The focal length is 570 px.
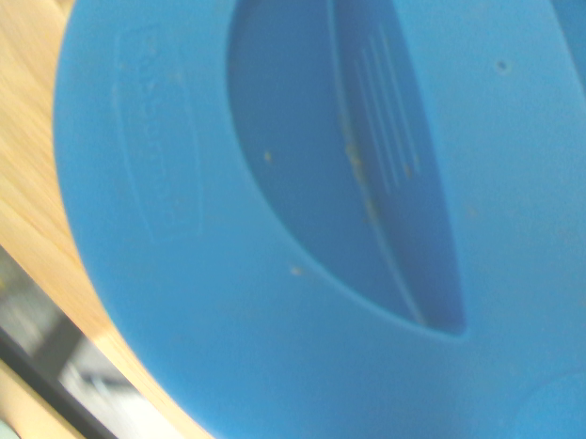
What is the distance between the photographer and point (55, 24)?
424mm

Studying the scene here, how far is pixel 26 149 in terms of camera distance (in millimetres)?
448

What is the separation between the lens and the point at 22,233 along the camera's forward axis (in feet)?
1.525

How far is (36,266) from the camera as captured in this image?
0.468 metres

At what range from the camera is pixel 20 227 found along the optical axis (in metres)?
0.464

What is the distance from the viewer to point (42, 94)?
0.434 metres

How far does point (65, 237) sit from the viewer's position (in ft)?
1.525
